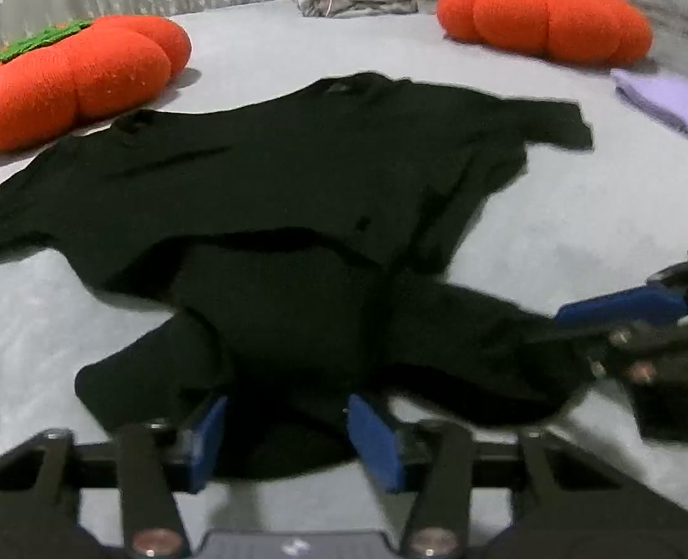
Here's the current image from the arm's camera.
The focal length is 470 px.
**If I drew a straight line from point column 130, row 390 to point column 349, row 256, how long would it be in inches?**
4.1

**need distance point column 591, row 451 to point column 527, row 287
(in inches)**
3.9

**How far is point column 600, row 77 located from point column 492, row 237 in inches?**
20.7

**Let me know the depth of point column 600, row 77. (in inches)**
23.3

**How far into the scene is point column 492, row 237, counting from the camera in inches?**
10.7

